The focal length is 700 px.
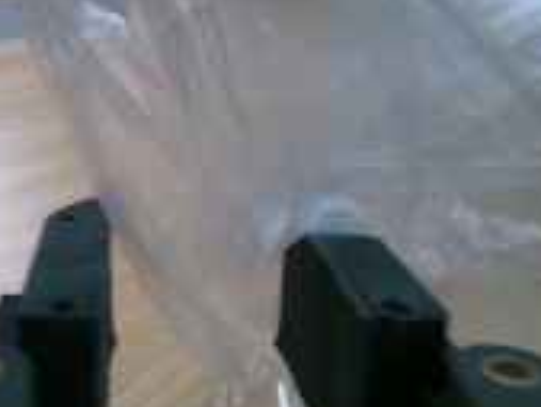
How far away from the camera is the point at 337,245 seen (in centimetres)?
9.6

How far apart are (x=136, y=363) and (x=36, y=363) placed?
188 mm

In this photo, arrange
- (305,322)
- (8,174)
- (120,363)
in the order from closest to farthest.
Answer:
(305,322), (120,363), (8,174)

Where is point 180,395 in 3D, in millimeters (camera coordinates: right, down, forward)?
(-32, 68, 245)

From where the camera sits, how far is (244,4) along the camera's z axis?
108 mm

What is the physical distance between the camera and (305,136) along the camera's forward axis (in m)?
0.108

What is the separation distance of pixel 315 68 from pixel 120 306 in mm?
191

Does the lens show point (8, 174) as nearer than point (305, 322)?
No

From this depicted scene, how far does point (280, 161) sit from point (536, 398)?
0.050 meters

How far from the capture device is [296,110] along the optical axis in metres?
0.109

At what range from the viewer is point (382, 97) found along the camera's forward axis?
0.116m

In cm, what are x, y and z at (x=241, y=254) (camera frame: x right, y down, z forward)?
(-0.5, 0.8, 11.3)

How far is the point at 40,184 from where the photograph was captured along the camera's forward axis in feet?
1.130

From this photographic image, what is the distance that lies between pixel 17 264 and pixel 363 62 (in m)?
0.221

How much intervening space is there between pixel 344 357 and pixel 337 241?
0.73 inches

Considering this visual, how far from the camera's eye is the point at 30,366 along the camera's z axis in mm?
67

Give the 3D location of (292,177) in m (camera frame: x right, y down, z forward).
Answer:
(0.003, -0.004, 0.107)

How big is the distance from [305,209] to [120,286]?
19.8cm

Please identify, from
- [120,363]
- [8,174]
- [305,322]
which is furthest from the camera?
[8,174]

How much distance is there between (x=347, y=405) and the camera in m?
0.082

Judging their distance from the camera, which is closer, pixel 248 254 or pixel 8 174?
pixel 248 254

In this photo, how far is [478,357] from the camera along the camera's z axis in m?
0.077
